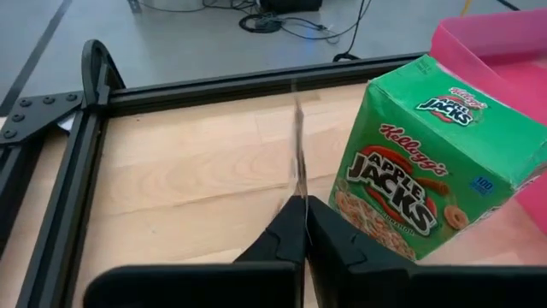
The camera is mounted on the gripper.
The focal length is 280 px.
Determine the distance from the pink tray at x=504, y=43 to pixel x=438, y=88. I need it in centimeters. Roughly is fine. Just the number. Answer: 28
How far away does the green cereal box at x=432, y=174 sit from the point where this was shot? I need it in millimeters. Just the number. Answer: 123
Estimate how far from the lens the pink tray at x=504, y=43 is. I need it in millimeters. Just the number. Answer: 315
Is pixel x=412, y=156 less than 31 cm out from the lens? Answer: Yes
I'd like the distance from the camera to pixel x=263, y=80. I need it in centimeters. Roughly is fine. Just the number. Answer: 29
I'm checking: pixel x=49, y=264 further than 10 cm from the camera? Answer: Yes
